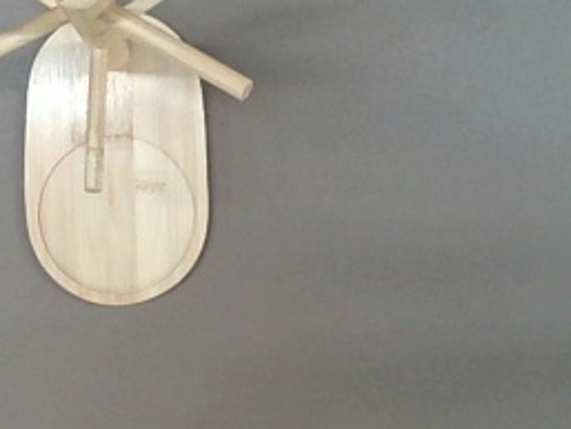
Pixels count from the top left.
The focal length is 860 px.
**Question:** Would pixel (436, 387) be more than 40 centimetres from the camera in this shot? Answer yes or no.
**Answer:** yes

**Question:** What is the distance between the camera and pixel (16, 152)? Measure in centimeters. Leave out the unit.
**Answer:** 63.5

**Question:** Figure out whether pixel (98, 81) or pixel (387, 390) is nearer the camera.
**Answer:** pixel (98, 81)

**Question:** Say the depth of pixel (376, 96). Measure in centimeters. Leave out the unit.
**Answer:** 67.2

**Question:** How far into the scene is pixel (434, 278), counting from the camera? Measure in centimeters. Leave out the unit.
**Answer:** 68.9

**Question:** From where this photo was taken, how far away is pixel (387, 43)? Measure in centimeters. Leave out the unit.
**Answer:** 67.0

